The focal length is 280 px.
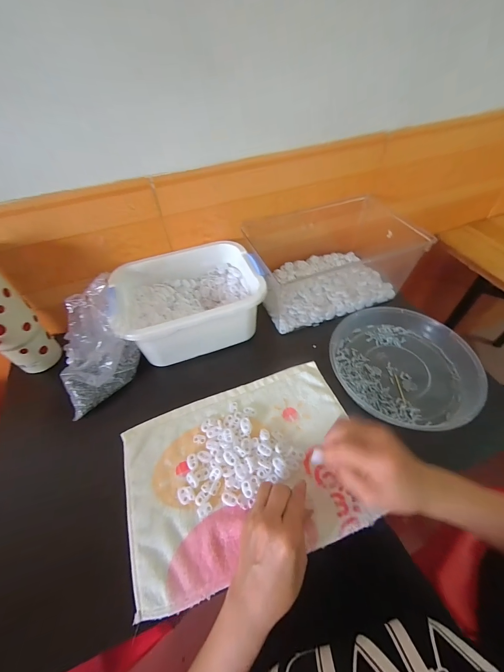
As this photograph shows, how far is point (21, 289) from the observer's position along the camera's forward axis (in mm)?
495

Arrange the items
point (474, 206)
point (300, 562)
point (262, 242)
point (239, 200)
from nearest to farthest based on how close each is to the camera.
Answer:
point (300, 562) → point (239, 200) → point (262, 242) → point (474, 206)

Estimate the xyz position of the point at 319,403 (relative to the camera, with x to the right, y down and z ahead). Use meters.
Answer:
(0.109, 0.109, 0.445)

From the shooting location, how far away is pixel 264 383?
481 mm

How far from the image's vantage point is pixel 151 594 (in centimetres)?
31.2

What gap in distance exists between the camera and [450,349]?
19.28 inches

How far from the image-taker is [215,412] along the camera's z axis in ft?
1.470

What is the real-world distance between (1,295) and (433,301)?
132.7cm

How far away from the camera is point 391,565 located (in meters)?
0.450

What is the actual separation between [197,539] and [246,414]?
0.170 metres

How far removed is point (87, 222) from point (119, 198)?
0.251ft

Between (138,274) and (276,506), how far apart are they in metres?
0.452

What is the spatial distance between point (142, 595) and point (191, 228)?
0.540 m

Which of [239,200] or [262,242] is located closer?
[239,200]

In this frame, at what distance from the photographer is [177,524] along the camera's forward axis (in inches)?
13.96

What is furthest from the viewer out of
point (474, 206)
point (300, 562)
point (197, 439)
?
point (474, 206)

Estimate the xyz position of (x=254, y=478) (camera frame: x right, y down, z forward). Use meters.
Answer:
(0.003, 0.194, 0.377)

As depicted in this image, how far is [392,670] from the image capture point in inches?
8.99

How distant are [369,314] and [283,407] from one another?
261 millimetres

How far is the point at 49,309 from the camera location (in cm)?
54.6

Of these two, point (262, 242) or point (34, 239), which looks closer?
point (34, 239)

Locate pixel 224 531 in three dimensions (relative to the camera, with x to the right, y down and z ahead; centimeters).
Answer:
(-3.4, 24.4, 34.6)

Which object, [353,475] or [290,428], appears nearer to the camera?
[353,475]
